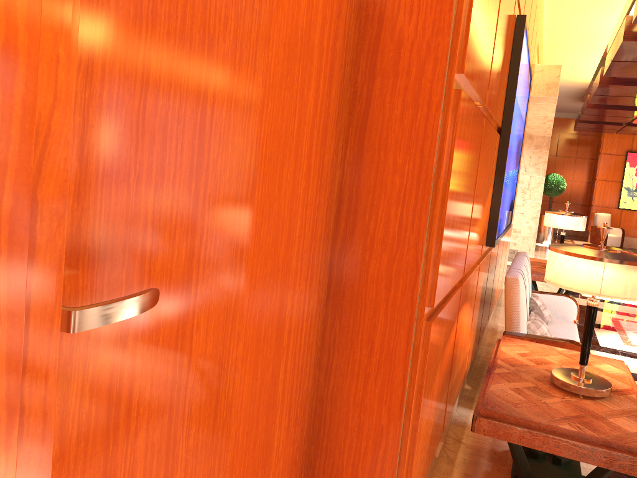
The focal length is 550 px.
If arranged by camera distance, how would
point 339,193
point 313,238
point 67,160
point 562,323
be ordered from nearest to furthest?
point 67,160
point 313,238
point 339,193
point 562,323

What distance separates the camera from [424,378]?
193 centimetres

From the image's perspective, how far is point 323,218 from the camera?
1.85 meters

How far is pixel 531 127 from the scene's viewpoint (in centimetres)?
1128

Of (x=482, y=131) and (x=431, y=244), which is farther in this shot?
(x=482, y=131)

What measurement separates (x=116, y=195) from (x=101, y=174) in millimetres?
51

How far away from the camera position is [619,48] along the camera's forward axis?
259 inches

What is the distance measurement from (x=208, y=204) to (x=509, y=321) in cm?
301

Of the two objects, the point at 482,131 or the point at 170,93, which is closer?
the point at 170,93

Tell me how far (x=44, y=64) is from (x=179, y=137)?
2.35 feet

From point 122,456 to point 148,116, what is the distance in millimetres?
637

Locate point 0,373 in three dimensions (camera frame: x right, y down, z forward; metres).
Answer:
(-0.20, 0.10, 0.34)

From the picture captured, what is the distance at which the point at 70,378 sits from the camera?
89 cm

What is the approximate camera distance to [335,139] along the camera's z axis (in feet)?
6.08

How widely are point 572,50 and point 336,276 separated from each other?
1032 cm

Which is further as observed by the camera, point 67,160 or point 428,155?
point 428,155

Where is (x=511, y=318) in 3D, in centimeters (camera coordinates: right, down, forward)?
(129, 68, 368)

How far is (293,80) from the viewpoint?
4.92 ft

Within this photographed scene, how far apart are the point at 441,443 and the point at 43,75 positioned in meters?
3.23

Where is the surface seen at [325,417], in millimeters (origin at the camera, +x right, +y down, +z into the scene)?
(26, 726, 1999)

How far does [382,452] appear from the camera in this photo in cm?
192

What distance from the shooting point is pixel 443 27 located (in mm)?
1774

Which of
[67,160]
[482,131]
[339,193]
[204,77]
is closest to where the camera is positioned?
[67,160]
